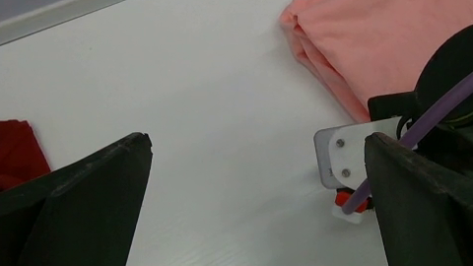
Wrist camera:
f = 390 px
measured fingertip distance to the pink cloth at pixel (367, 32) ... 0.322 m
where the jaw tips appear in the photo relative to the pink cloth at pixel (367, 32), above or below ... below
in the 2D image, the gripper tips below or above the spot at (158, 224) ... above
